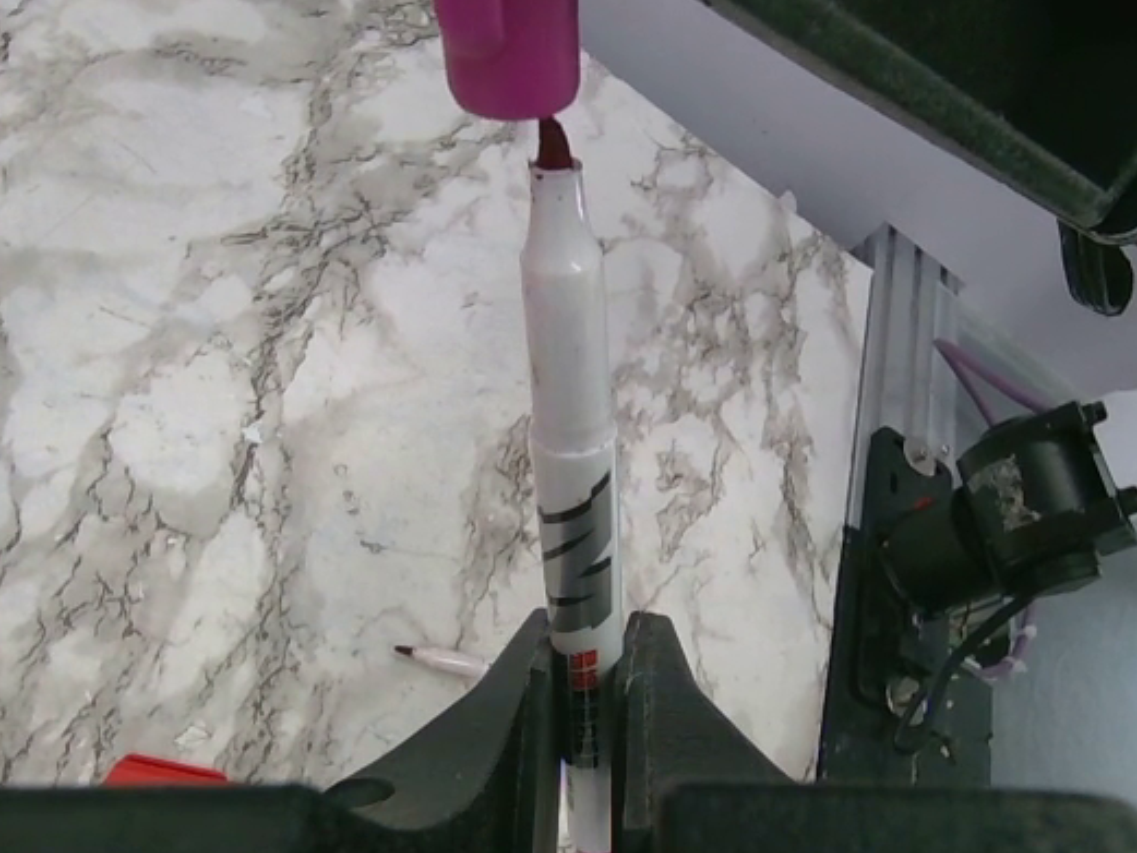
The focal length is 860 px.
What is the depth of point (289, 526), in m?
0.340
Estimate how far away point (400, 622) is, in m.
0.350
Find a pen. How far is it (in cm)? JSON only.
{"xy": [559, 262], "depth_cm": 9.0}
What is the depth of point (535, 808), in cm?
9.9
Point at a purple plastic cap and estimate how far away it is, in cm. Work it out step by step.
Pixel: (511, 44)
Edges: (446, 55), (579, 55)
Apparent size = 579 - 446 = 133 px
Real size ≈ 1.0 cm
Distance from the camera = focal length · real size / apparent size = 860 · 1.0 / 133 = 6.5 cm
